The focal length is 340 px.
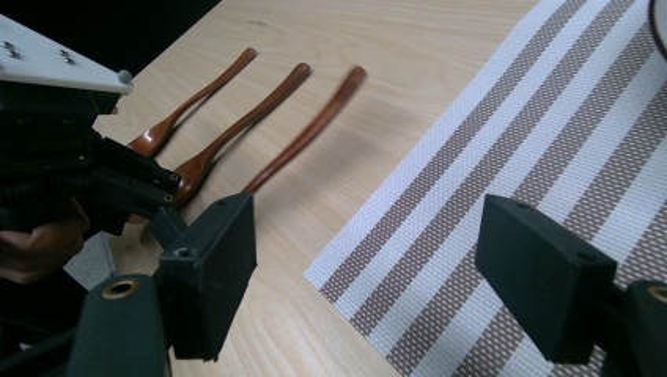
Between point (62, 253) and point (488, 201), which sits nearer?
point (488, 201)

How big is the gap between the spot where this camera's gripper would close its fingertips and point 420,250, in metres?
0.057

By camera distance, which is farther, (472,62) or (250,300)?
(472,62)

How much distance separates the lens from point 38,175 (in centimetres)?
18.4

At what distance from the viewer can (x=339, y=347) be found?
0.146m

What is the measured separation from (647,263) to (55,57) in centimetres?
27.6

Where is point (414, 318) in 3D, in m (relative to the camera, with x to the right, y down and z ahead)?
(0.033, 0.053, 0.140)

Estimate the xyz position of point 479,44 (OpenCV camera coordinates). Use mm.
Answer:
(93, -92, 217)

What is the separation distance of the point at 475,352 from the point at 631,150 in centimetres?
10.5

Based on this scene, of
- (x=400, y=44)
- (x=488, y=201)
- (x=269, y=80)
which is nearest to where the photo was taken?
(x=488, y=201)

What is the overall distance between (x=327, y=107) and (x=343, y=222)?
9.5 cm

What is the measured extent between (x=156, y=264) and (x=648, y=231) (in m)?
0.259

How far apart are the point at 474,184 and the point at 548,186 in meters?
0.030

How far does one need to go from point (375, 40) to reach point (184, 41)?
358 millimetres

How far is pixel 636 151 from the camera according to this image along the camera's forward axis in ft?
0.454

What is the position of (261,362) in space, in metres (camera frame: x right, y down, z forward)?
(-0.033, 0.081, 0.158)

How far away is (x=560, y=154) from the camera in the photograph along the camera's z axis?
0.499 feet

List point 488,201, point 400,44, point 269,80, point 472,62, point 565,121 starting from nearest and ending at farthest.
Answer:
point 488,201 < point 565,121 < point 472,62 < point 400,44 < point 269,80

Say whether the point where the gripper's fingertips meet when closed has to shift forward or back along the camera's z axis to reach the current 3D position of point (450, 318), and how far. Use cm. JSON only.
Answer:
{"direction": "forward", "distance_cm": 2.1}

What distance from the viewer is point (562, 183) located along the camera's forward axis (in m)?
0.145

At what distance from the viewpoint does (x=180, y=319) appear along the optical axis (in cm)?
6.7

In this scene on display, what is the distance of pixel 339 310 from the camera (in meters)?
0.156

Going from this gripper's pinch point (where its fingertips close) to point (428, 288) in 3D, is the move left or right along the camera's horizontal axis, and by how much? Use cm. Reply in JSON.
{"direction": "right", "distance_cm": 3.2}

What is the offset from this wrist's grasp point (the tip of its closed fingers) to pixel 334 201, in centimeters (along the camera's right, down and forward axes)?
(-0.8, 0.1, 8.3)

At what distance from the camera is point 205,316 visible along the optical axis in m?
0.067

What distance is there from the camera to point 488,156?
0.550 feet
